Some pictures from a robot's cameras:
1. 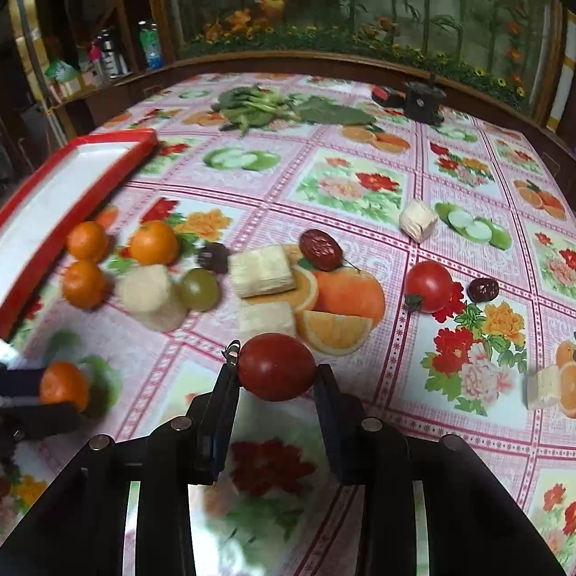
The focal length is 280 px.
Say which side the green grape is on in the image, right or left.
Left
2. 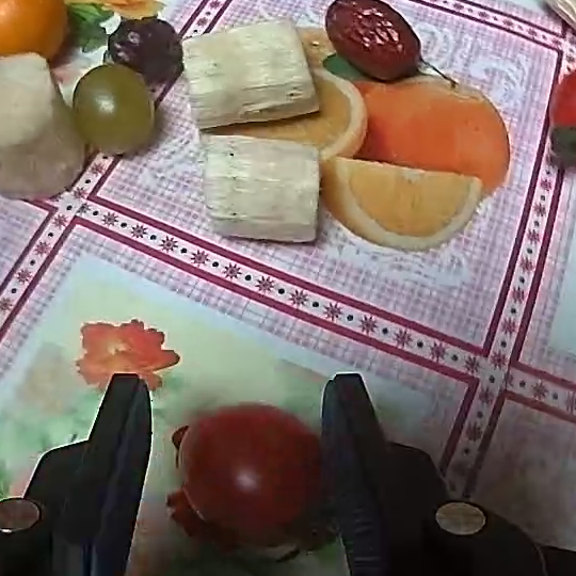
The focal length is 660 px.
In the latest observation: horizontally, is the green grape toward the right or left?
Left
